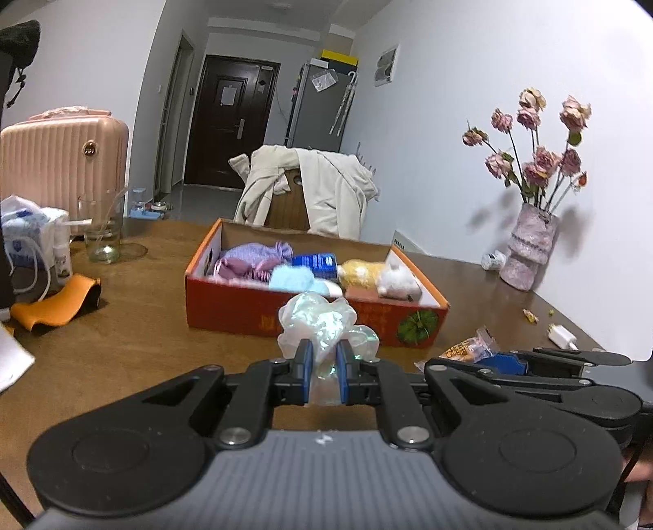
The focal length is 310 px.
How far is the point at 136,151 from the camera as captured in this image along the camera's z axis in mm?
2245

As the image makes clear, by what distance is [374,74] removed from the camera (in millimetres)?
2148

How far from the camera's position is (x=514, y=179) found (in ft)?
2.327

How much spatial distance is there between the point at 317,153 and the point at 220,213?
2.365 meters

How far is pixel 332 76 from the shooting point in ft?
8.570

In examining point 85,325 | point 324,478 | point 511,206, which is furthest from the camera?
point 511,206

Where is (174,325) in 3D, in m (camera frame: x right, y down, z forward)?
(-0.182, 0.063, 0.332)

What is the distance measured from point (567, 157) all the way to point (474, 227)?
0.570 meters

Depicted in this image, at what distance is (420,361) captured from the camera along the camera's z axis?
0.375 meters

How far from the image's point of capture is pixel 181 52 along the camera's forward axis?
8.989 ft

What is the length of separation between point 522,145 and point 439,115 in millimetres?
643

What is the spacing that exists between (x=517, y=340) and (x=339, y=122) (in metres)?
2.931

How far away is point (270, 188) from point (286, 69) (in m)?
3.886

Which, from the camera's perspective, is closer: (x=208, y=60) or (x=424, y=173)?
(x=424, y=173)

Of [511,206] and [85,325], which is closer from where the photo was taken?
[85,325]

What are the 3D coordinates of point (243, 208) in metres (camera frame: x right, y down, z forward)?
(-0.315, -0.248, 1.135)

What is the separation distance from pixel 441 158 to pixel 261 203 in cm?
87.3

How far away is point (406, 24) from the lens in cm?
165.0

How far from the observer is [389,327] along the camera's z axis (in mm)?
372

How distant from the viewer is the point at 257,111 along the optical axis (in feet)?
13.461

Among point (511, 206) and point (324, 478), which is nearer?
point (324, 478)

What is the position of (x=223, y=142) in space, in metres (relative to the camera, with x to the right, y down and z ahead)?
(-1.550, -1.994, 4.186)

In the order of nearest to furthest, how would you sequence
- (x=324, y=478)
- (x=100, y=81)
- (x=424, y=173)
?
(x=324, y=478), (x=424, y=173), (x=100, y=81)
